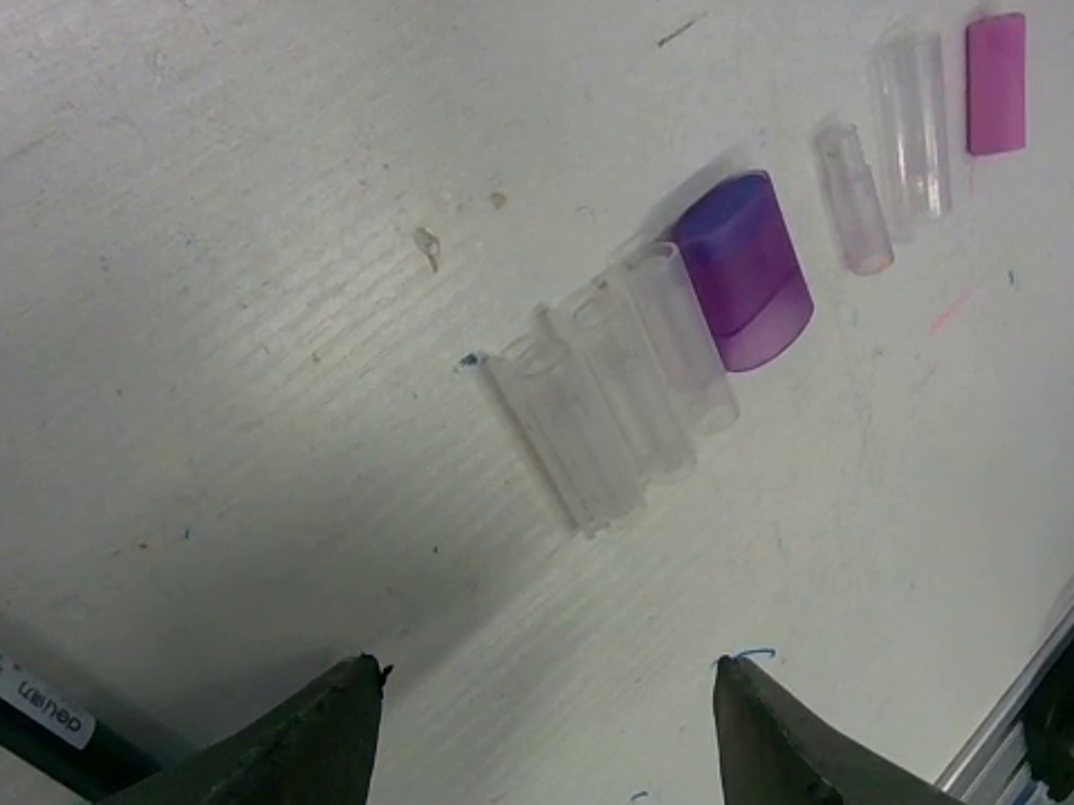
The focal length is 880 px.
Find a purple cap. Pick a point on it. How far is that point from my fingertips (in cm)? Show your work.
Where the fingertips would meet: at (559, 672), depth ≈ 14.8 cm
Purple cap: at (732, 238), depth ≈ 16.4 cm
Ahead = object depth - fingertip depth = 16.4 - 14.8 = 1.6 cm
Right of the fingertips ≈ 3.1 cm
Down from the fingertips ≈ -7.9 cm
Straight-line distance = √(ahead² + right² + down²) = √(1.6² + 3.1² + (-7.9)²) = 8.6 cm
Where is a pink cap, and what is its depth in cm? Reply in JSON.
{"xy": [1001, 36], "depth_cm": 20.6}
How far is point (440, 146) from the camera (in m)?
0.138
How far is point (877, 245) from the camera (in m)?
0.201
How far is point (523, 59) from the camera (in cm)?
14.2
